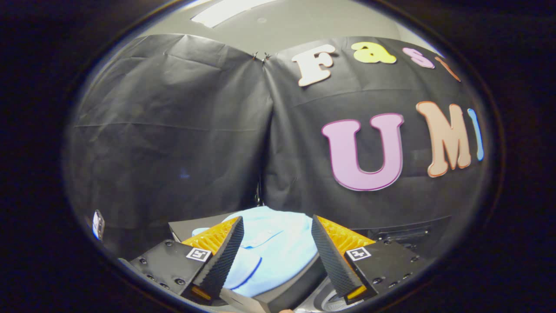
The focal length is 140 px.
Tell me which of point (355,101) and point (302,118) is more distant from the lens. point (302,118)
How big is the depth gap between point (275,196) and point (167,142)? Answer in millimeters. 277
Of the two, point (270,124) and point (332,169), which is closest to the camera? point (332,169)
